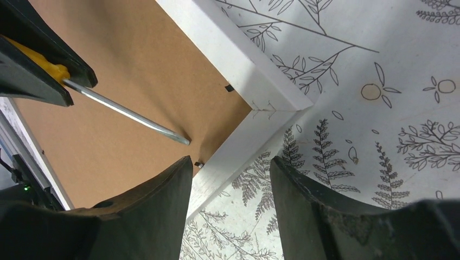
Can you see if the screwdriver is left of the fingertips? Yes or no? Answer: yes
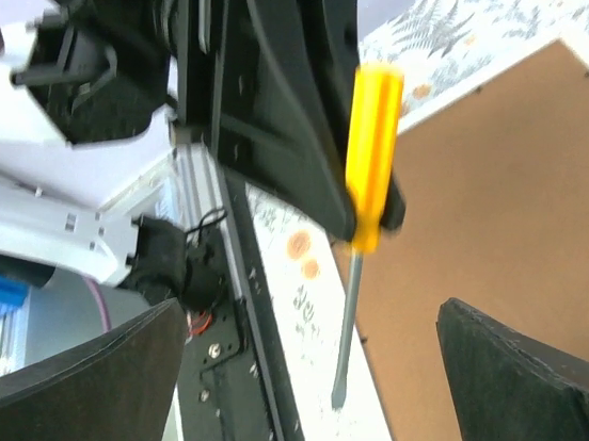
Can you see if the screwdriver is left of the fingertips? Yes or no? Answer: no
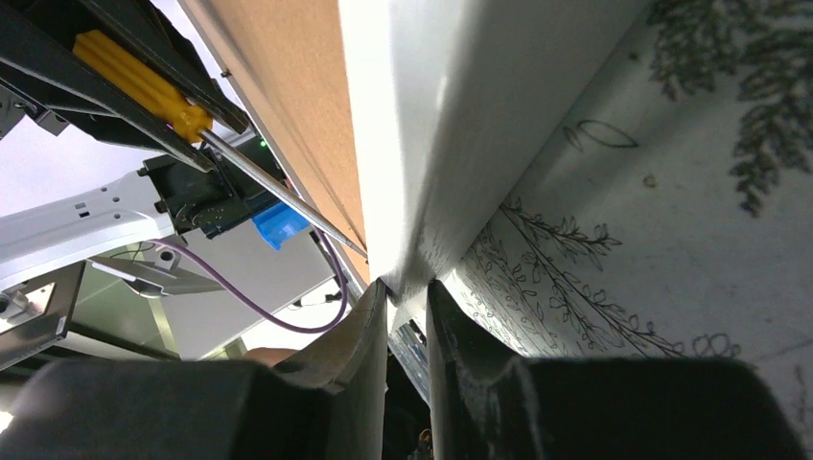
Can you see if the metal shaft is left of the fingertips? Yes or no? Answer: yes
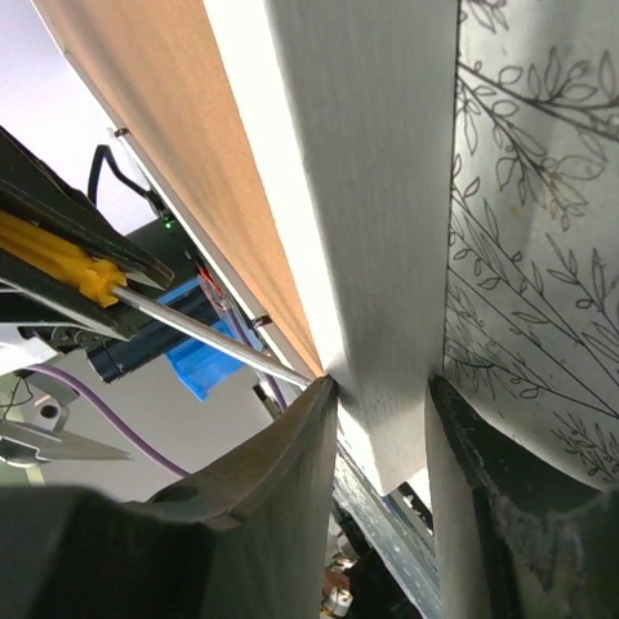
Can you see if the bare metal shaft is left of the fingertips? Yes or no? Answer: yes
